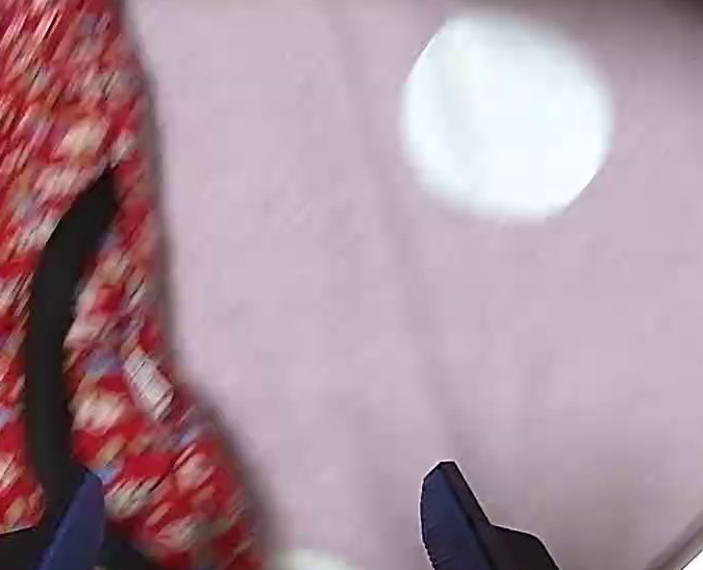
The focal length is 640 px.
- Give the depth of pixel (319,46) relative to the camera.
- 23.1 cm.
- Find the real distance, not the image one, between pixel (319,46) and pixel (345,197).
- 6.0 cm.
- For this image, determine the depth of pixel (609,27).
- 22.4 cm.
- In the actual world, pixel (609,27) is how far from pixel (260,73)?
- 13.9 cm.
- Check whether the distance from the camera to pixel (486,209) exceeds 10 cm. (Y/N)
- Y.
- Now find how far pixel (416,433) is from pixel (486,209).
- 8.1 cm.
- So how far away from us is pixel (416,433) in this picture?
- 21.3 cm.
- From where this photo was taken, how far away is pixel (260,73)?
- 23.2 cm.
